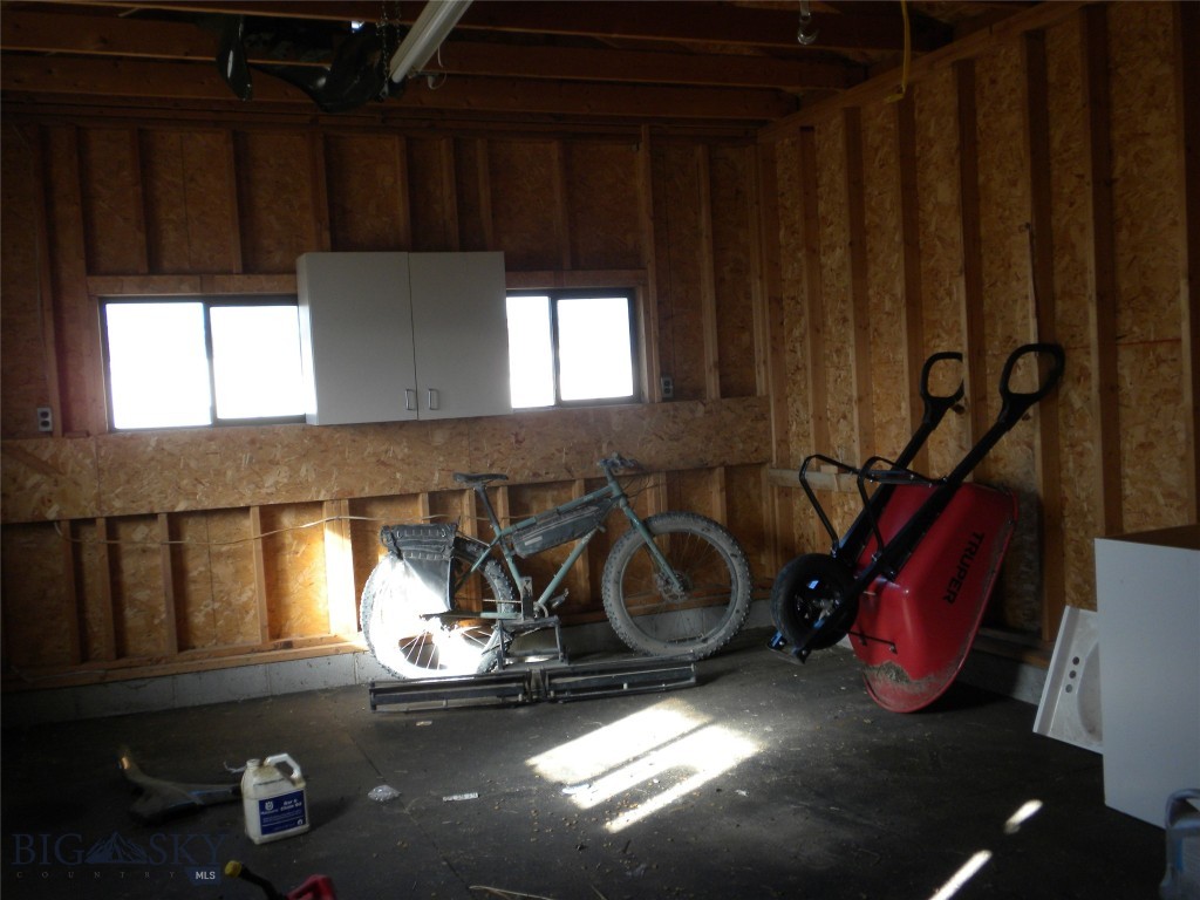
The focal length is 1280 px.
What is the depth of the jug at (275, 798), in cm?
397.3
